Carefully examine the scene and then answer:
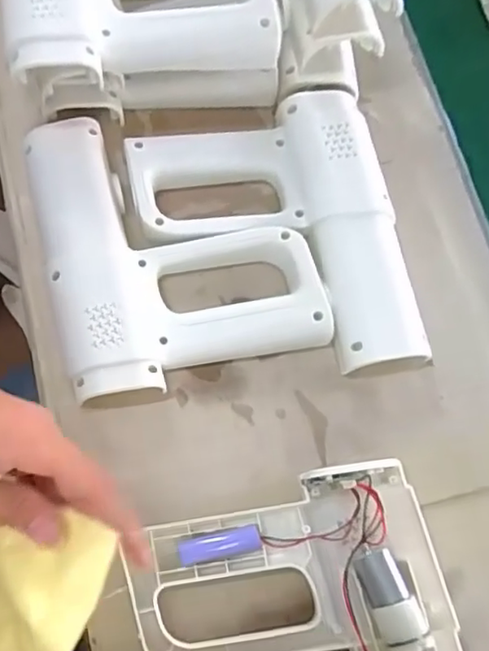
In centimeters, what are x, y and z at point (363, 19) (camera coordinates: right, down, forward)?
(7.5, -20.3, 44.3)

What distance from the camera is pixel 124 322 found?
0.388m

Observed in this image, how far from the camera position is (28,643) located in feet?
0.860

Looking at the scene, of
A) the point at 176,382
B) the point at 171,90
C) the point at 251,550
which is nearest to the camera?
the point at 251,550

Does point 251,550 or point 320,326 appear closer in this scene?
point 251,550

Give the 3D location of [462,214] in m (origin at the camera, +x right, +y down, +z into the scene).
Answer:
(0.153, -0.075, 0.470)

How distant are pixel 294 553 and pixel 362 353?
0.447 ft

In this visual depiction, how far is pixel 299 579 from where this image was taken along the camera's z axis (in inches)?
14.70

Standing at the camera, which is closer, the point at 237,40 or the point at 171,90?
the point at 237,40

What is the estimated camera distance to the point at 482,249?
465 mm

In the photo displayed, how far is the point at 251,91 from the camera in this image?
0.478m

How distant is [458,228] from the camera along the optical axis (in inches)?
18.36

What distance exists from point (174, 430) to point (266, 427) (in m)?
0.063

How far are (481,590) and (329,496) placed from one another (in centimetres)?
11.0

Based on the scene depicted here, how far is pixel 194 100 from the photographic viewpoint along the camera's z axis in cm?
47.8

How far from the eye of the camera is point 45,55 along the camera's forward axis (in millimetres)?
380

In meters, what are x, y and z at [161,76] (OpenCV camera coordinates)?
(-0.066, -0.180, 0.458)

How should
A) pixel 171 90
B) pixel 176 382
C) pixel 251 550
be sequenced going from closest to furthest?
pixel 251 550 → pixel 176 382 → pixel 171 90

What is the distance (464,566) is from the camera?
39.1cm

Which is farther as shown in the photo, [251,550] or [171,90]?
[171,90]

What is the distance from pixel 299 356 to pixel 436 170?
6.87 inches

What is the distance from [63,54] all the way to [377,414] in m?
0.313

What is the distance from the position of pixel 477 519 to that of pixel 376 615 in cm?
10.2
